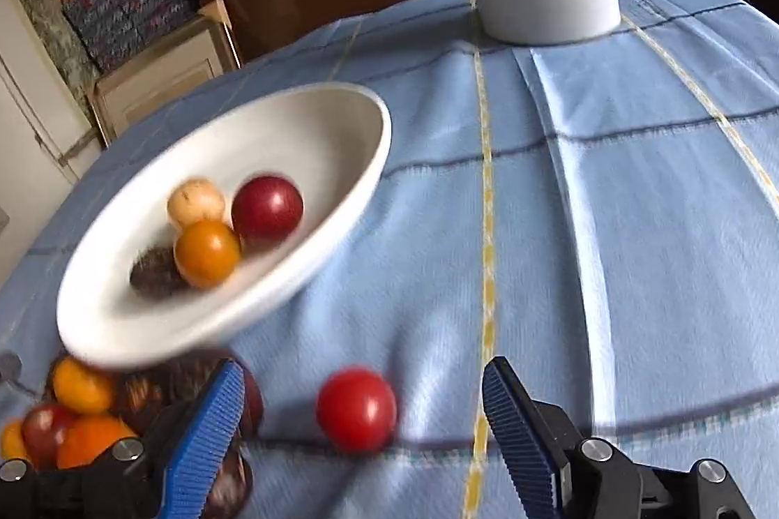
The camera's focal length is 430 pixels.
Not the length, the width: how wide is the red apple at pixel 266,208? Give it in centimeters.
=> 3.8 cm
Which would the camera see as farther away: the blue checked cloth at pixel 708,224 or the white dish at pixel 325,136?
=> That would be the white dish.
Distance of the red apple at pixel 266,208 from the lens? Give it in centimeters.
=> It's roughly 21.3 cm from the lens.
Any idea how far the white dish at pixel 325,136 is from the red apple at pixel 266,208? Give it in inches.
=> Just about 4.4 in.
